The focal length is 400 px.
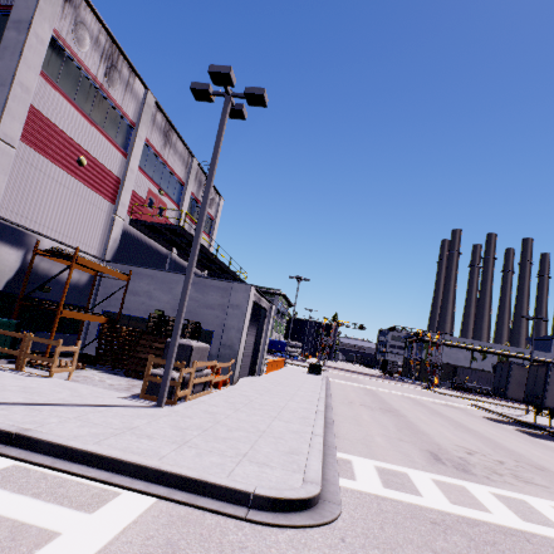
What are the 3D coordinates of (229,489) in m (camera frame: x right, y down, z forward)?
(-0.76, 3.36, 6.33)

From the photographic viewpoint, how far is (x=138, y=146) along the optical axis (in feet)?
73.7

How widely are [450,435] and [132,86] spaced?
23537 millimetres

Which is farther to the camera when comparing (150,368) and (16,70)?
(16,70)

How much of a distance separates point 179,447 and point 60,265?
13.4 metres

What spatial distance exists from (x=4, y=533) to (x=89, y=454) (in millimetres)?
2270

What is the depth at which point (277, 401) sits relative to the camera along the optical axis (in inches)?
660

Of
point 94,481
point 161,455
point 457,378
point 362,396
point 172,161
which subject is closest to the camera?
point 94,481

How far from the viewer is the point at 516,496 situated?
1010 cm

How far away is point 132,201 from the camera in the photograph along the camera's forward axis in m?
23.1

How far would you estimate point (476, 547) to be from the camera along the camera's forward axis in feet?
21.5

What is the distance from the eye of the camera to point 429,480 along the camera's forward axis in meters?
10.0

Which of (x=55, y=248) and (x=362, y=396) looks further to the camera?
(x=362, y=396)

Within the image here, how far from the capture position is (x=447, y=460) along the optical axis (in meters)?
12.9

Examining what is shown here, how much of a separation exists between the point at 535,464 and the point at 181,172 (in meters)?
26.1

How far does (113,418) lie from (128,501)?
366 cm

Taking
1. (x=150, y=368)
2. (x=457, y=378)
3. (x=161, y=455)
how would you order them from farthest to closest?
(x=457, y=378), (x=150, y=368), (x=161, y=455)

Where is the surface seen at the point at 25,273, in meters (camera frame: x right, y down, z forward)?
(-10.15, -0.14, 16.05)

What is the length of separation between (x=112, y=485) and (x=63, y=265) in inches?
571

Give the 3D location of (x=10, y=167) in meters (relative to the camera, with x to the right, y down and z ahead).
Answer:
(-9.59, -3.92, 14.32)

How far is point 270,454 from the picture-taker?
867 cm

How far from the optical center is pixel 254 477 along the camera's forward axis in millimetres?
6984
